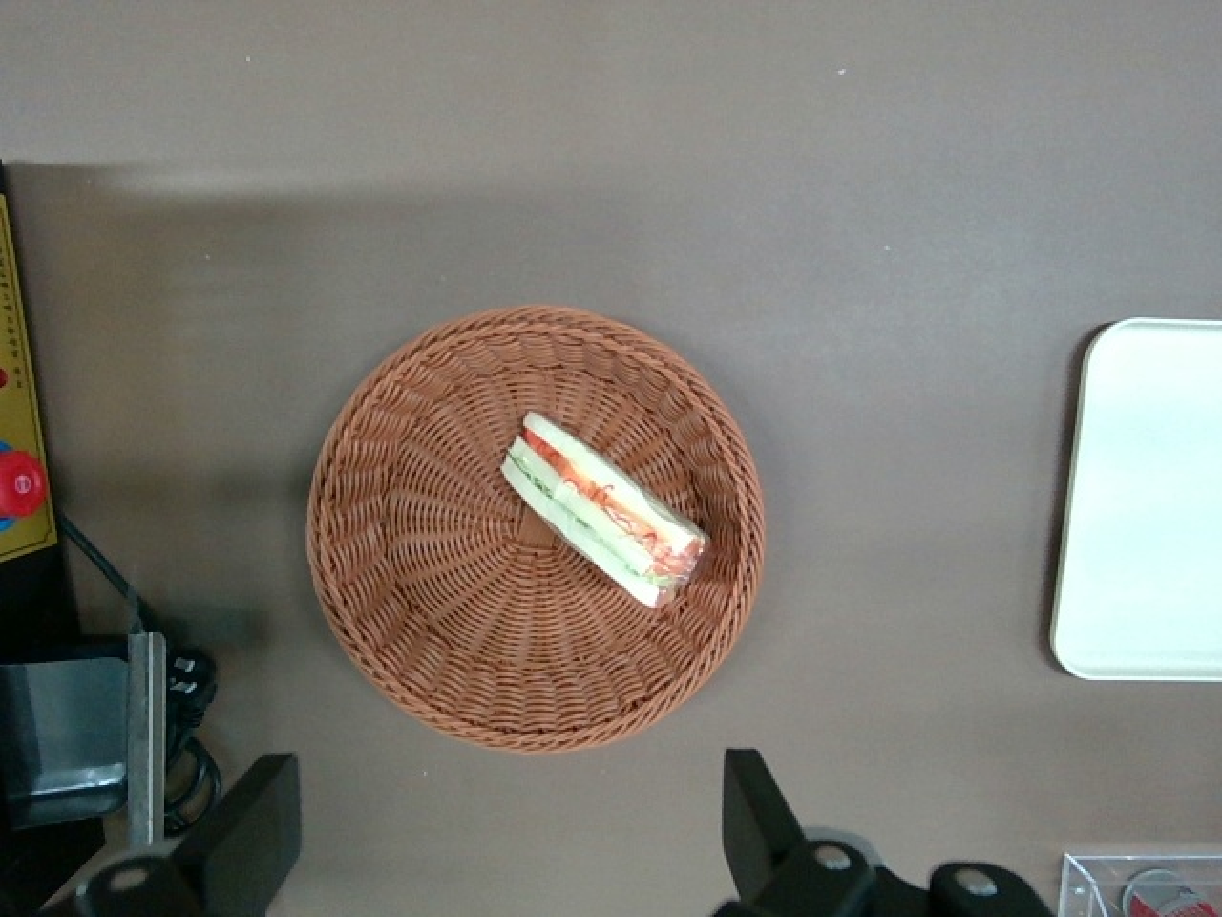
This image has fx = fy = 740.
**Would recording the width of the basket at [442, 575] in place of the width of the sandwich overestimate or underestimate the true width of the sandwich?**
overestimate

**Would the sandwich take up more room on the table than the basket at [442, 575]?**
no

